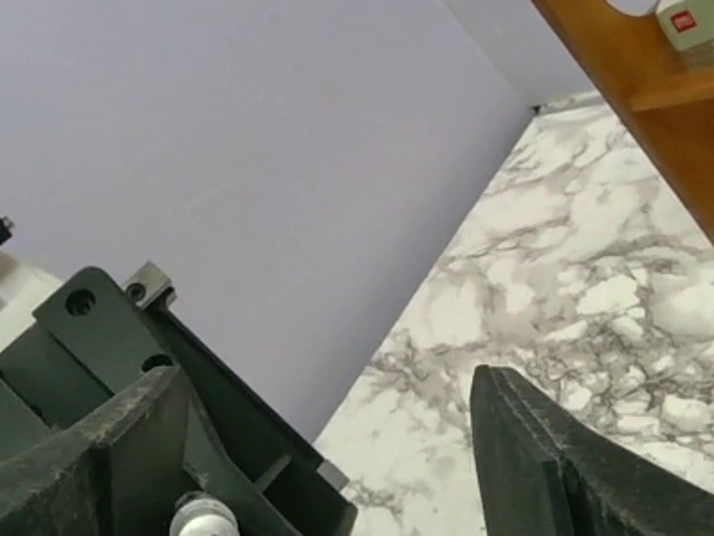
(1) What distance is the surface at (467, 500) from the camera at?
A. 58.7 cm B. 83.9 cm
Solution: A.
(2) What distance is the surface at (651, 381) from the camera at?
A. 53.4 cm B. 26.3 cm C. 108.4 cm
Solution: A.
(3) What distance is the surface at (262, 132) from the camera at?
A. 80.5 cm B. 412.4 cm C. 239.3 cm D. 138.8 cm
Solution: A.
(4) What distance is the surface at (448, 511) from the camera at?
A. 30.3 cm B. 59.4 cm
Solution: B.
(5) What distance is the surface at (704, 107) from the camera at?
A. 102.8 cm B. 51.4 cm
Solution: B.
